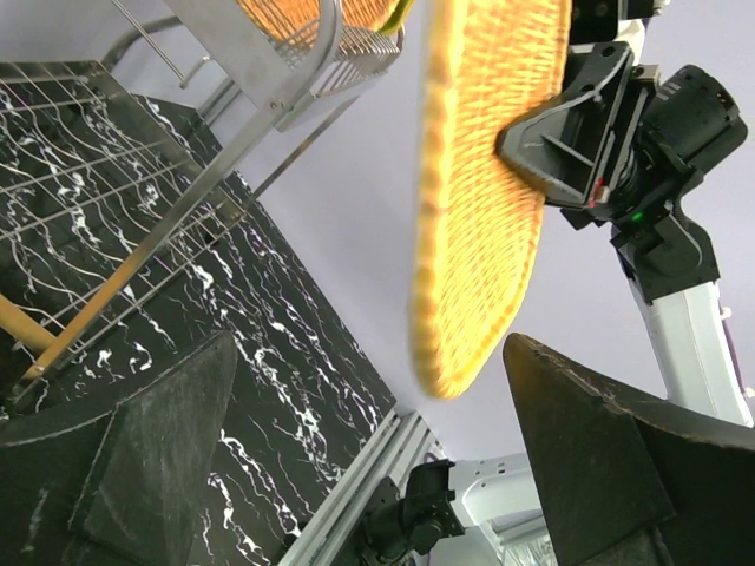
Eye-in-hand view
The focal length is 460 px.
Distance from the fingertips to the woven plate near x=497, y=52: 0.152 metres.
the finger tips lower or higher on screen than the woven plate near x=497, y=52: Lower.
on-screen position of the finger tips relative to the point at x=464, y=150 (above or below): Below.
